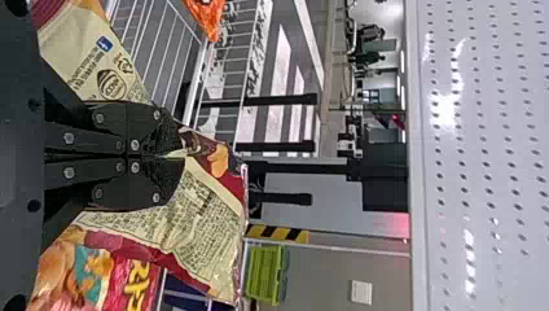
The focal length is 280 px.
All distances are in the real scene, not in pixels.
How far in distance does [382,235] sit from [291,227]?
0.634 meters

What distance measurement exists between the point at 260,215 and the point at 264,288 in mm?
606

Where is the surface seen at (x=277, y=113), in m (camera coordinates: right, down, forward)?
(-0.014, -0.560, 3.862)

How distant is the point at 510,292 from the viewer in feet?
0.940

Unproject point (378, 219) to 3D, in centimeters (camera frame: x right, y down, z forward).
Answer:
(69.7, 45.5, 195.4)

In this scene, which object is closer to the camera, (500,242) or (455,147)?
(500,242)

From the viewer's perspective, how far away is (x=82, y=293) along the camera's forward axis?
0.800ft

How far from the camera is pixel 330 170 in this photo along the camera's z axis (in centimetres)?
131.4

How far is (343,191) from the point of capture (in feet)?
6.878

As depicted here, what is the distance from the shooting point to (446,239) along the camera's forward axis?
12.45 inches

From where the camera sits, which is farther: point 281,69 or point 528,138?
point 281,69

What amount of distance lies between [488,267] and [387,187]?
1019 millimetres

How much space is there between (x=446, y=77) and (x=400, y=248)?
171.9cm

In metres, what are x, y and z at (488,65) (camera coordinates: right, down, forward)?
(0.275, -0.116, 0.365)

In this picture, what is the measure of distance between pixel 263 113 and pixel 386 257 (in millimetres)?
2125

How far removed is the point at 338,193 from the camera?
6.888 ft

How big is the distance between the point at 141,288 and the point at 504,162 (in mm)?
441

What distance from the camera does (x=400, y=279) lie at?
5.776 ft

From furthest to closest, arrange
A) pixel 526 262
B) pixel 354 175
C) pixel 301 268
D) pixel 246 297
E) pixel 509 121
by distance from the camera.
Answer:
pixel 301 268 > pixel 246 297 > pixel 354 175 > pixel 509 121 > pixel 526 262

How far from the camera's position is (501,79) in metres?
0.357

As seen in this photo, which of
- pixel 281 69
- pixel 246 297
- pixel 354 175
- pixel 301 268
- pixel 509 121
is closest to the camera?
pixel 509 121

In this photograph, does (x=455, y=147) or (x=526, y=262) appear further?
(x=455, y=147)

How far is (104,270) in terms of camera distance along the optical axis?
268 mm
